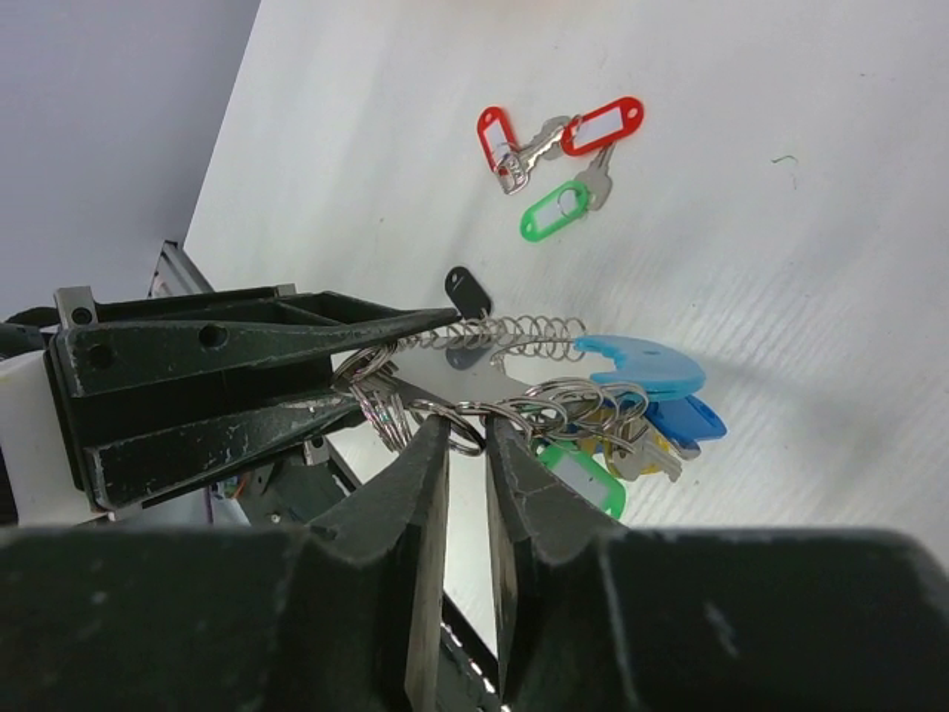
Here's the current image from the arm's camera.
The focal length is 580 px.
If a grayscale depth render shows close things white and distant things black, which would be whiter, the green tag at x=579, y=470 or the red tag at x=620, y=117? the green tag
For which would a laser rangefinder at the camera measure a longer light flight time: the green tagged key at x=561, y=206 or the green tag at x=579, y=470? the green tagged key
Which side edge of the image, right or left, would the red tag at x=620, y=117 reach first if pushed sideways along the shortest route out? right
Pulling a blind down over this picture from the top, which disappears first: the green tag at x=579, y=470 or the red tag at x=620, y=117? the red tag
